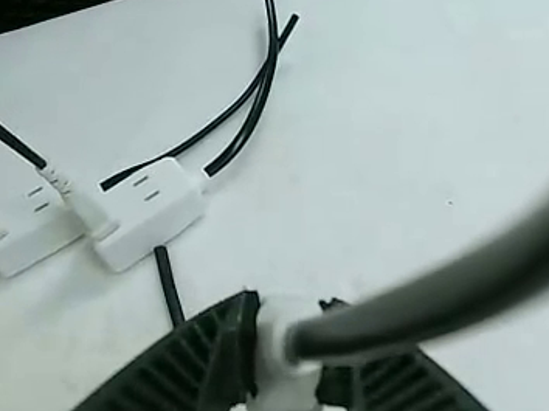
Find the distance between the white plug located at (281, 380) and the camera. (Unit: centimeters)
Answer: approximately 12.1 centimetres
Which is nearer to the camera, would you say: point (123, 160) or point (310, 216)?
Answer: point (310, 216)
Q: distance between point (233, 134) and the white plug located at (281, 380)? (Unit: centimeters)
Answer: approximately 21.6 centimetres
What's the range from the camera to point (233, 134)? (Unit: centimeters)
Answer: approximately 32.6 centimetres
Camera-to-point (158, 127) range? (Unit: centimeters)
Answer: approximately 34.4 centimetres
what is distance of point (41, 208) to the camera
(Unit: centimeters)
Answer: approximately 31.3 centimetres
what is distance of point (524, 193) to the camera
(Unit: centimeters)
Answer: approximately 26.1 centimetres
